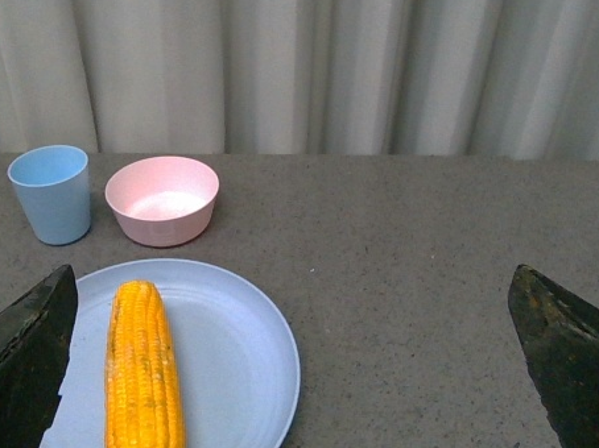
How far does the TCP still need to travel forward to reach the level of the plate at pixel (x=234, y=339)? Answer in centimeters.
22.2 centimeters
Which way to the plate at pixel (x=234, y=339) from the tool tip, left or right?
left
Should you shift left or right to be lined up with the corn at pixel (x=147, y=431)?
left
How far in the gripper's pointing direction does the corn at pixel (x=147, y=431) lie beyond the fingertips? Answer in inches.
4.5 inches
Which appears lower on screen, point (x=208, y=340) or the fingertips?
point (x=208, y=340)
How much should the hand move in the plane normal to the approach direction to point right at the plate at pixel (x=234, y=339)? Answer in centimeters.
1.3 centimeters to the left; 27.1 centimeters down
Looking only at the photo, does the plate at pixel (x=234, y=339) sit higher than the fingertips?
no
